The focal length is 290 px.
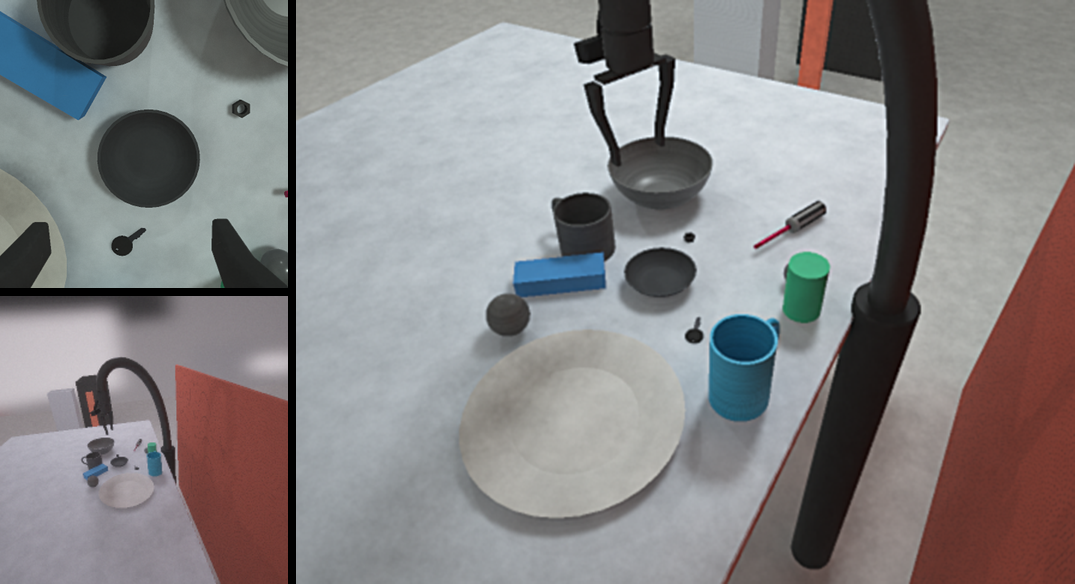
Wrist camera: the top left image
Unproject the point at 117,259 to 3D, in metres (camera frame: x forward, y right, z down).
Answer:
(0.345, -0.032, 0.139)

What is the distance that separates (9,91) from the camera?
300 mm

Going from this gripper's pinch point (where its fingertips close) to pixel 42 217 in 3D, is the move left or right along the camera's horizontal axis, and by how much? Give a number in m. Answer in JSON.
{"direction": "left", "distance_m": 0.106}

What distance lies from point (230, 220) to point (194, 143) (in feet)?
0.367

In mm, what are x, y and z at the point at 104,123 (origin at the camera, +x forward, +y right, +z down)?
(306, -42, -22)

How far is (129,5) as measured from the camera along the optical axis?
10.79 inches

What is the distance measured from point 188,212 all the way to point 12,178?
0.195 m

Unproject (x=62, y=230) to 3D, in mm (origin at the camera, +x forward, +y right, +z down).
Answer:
(337, -94, 101)

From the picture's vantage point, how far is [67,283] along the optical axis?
0.354 m

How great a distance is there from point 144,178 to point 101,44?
0.146 m

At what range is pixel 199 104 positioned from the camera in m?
0.299

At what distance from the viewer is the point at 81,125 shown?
30.7cm

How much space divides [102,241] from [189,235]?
0.103 metres

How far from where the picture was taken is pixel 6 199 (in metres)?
0.317

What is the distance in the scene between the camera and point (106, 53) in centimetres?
28.5

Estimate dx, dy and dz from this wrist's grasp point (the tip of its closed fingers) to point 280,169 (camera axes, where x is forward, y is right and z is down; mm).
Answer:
(204, 156, -8)

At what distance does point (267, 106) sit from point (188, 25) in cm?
11.7

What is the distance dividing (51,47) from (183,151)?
0.531 feet

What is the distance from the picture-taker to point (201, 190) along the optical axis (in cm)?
32.2

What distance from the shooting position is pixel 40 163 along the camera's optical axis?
318mm
